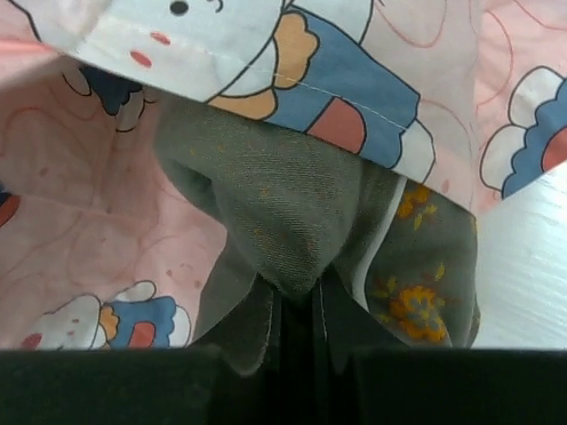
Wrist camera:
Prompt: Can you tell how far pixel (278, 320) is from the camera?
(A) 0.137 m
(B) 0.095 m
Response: (B)

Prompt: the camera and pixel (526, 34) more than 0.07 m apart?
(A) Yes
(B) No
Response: (A)

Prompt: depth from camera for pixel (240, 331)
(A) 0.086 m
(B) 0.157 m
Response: (A)

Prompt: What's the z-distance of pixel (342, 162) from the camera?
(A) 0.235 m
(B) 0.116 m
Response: (B)

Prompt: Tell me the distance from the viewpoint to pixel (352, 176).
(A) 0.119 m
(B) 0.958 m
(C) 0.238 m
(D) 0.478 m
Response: (A)

